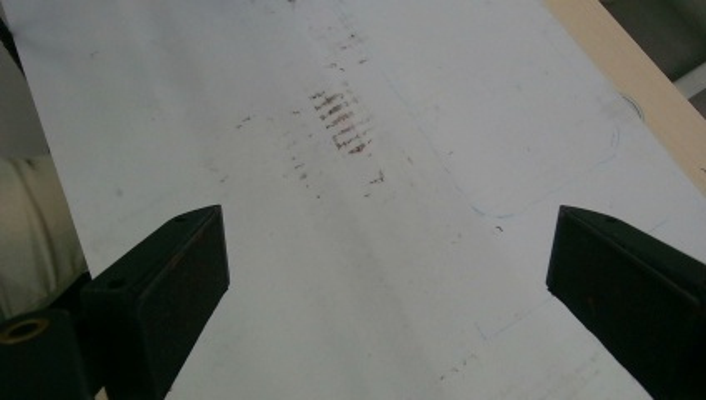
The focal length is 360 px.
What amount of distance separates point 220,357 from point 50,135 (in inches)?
9.52

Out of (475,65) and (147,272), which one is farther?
(475,65)

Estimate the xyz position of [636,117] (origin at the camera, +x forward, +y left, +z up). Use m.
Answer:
(0.350, -0.279, 0.082)

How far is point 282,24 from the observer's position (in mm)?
363

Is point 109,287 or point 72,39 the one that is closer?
point 109,287

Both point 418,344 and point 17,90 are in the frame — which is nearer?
point 418,344

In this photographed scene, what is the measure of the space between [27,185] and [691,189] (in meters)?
0.697

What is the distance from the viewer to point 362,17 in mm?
370

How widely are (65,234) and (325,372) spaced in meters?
0.380

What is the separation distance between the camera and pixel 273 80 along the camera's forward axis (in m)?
0.341

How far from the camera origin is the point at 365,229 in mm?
302

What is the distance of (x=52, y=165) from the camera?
44.3cm

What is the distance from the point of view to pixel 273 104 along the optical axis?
0.334 m

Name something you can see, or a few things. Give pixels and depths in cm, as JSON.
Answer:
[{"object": "white sheet", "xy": [350, 250], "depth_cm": 29.6}]

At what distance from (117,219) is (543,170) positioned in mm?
370

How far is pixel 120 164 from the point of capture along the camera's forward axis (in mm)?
307

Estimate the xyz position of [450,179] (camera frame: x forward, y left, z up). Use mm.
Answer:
(320, -88, 19)

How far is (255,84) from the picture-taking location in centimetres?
33.9
